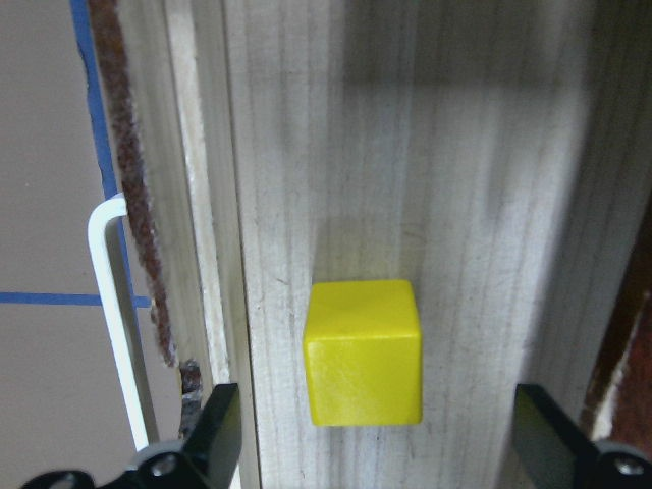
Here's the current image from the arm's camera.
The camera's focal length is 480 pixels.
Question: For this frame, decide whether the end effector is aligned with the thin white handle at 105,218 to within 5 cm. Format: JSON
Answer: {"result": false}

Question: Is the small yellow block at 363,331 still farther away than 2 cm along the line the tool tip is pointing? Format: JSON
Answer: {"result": true}

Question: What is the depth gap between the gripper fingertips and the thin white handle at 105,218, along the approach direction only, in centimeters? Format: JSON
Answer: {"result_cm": 3.7}

